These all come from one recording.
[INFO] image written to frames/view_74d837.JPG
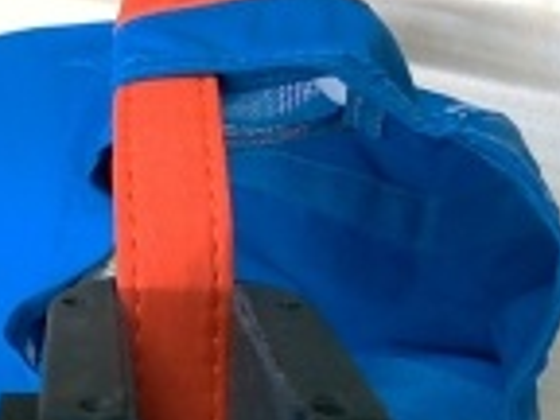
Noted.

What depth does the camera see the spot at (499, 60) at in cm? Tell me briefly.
It's about 26 cm away.

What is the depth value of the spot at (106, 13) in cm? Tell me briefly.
The spot at (106, 13) sits about 32 cm away.

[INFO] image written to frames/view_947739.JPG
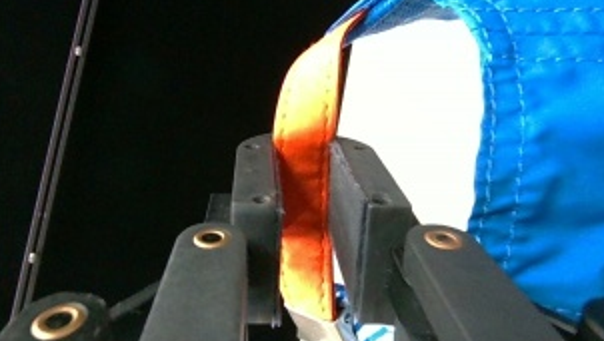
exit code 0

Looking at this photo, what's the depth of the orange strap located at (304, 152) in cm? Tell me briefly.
About 12 cm.

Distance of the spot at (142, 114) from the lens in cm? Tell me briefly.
117 cm or so.

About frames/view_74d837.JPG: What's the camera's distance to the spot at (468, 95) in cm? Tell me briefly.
About 27 cm from the camera.

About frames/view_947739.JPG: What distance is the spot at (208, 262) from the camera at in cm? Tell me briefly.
About 7 cm.

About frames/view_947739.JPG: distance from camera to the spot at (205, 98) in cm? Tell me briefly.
126 cm, roughly.

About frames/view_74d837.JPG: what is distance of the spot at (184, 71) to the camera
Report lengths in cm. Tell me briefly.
I'd say 14 cm.

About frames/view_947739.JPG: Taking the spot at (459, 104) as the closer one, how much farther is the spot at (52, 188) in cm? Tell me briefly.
Depth difference is 58 cm.

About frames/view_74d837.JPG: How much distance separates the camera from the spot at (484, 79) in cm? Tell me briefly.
It's 26 cm away.

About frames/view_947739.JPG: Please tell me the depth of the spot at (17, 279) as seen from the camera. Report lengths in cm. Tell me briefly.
I'd estimate 103 cm.

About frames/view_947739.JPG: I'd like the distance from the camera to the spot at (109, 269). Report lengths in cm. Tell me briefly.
It's roughly 115 cm from the lens.

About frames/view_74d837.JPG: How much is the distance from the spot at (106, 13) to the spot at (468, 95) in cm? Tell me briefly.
Straight line: 14 cm.

